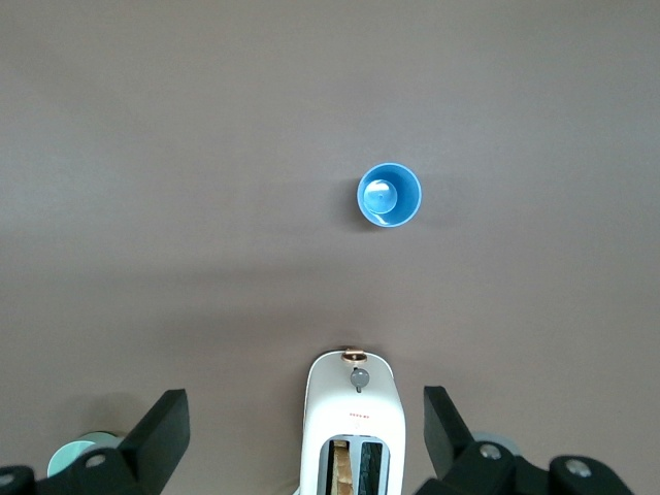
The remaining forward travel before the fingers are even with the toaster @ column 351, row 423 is 30.7 centimetres.
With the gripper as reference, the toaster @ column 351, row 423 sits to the right.
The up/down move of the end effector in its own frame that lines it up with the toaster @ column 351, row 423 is 19.2 centimetres down.
